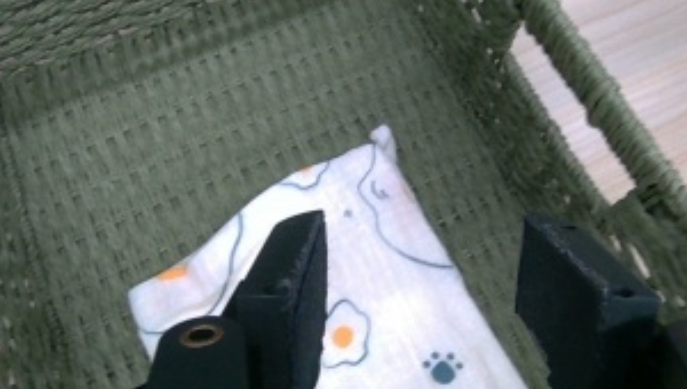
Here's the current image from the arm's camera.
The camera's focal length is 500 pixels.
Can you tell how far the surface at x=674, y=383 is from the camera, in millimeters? About 58 millimeters.
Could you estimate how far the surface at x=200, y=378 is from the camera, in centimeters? About 6.1 centimeters.
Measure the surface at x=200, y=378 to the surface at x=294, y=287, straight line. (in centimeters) About 2.0 centimeters.
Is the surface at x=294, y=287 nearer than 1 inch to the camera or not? No.
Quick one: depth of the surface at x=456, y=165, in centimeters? About 27.6 centimeters.
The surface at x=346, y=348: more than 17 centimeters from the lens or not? Yes.
